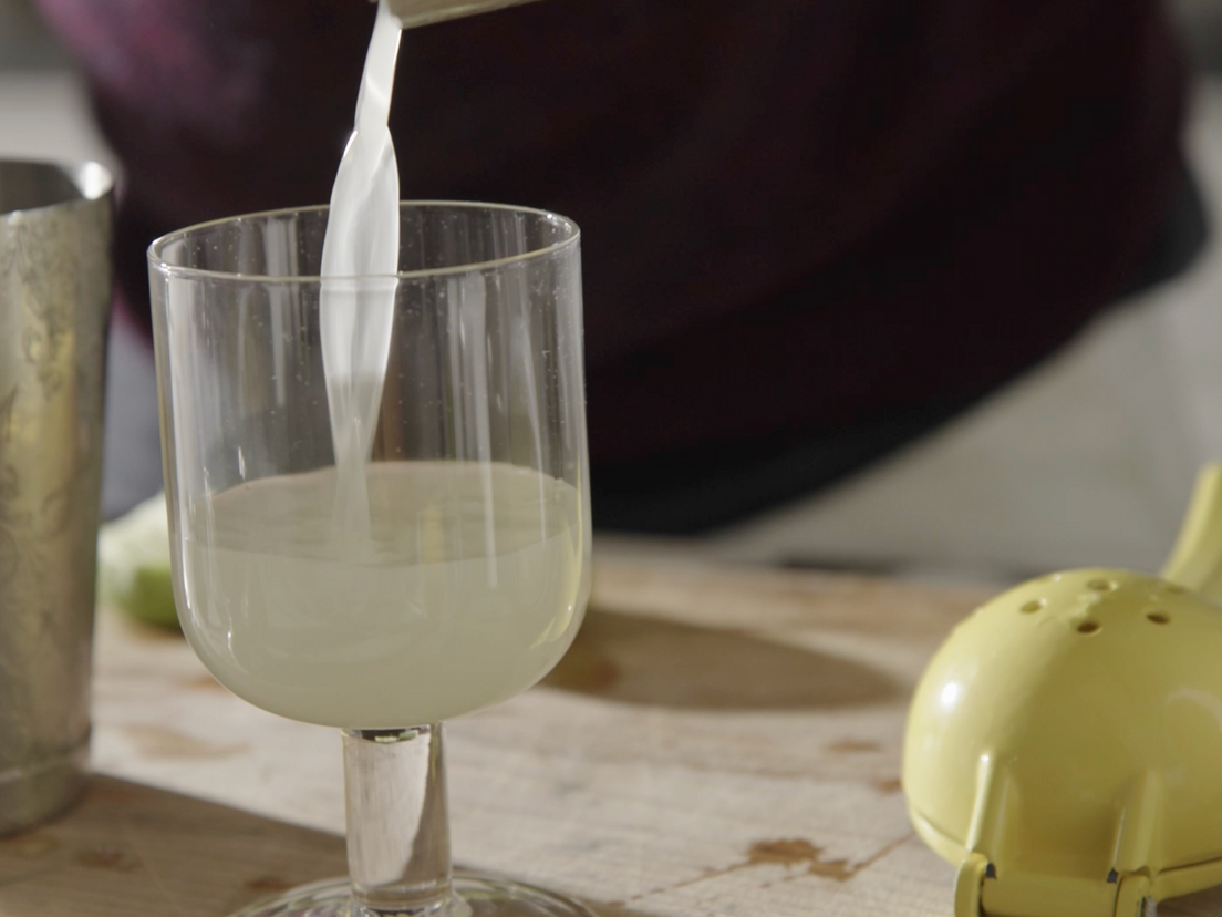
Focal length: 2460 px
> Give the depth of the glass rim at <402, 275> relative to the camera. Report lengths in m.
0.42 m.
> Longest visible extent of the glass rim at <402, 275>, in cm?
8 cm.
